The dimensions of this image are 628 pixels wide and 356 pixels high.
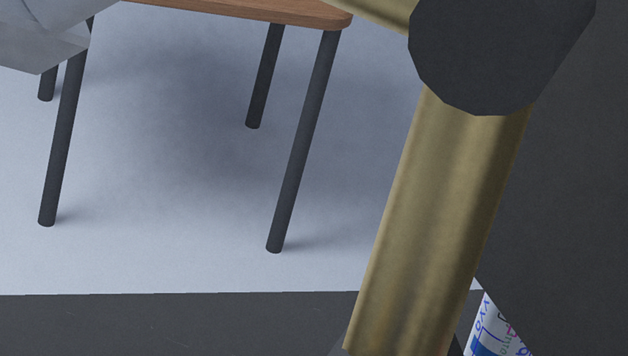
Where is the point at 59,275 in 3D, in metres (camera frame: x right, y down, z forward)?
(-0.398, 0.152, 2.982)

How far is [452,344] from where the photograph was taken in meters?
1.338

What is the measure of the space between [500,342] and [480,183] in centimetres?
33.6

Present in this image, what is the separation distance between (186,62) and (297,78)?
21.8 cm

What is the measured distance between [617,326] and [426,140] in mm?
208

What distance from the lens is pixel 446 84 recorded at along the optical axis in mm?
1145

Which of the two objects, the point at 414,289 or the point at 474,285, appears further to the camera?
the point at 474,285

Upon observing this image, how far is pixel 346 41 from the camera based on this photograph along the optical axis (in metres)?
3.837

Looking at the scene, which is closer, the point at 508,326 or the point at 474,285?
the point at 508,326

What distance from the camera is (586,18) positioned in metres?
1.174

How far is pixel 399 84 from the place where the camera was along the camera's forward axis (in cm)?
374.0

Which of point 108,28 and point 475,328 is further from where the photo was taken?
point 108,28

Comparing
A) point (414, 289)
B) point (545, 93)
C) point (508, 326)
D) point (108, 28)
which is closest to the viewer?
point (414, 289)

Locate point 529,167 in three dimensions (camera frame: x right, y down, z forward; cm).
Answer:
(15.5, -0.7, 137.5)

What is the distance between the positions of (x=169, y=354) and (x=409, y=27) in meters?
0.487

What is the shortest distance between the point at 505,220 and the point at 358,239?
6.077ft

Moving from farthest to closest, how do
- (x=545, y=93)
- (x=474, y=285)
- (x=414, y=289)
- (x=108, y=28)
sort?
(x=108, y=28) → (x=474, y=285) → (x=545, y=93) → (x=414, y=289)

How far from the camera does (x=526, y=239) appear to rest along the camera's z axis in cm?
138.3

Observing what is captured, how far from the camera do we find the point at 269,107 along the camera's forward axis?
3553 mm

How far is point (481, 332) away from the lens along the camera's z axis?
1.514 metres

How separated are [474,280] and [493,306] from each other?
1.745 m

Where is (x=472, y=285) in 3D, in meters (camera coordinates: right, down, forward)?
(0.269, 0.182, 3.222)

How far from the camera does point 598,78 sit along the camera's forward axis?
129.4 centimetres
